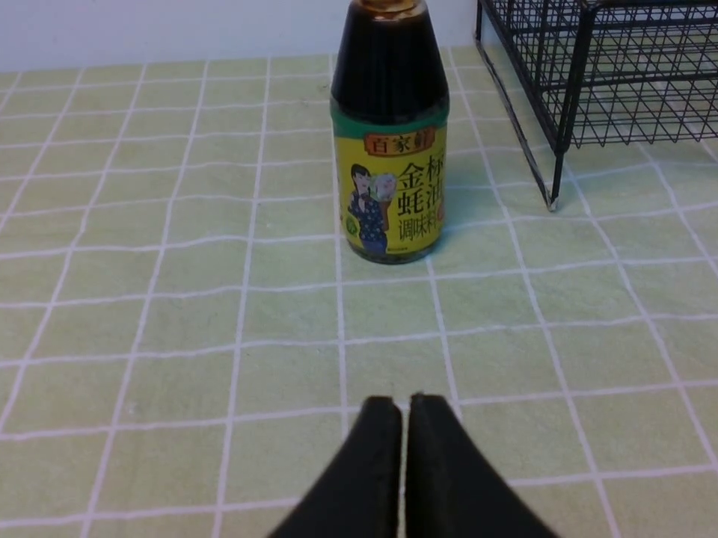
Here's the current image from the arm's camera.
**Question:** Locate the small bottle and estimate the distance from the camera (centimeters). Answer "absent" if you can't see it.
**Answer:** <389, 142>, 31.0 cm

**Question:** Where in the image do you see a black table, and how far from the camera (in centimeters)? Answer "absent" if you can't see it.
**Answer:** absent

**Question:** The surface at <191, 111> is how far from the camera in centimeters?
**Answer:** Looks like 50.1 cm.

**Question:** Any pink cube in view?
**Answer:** no

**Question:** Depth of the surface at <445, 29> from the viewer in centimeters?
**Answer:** I'd say 55.8 cm.

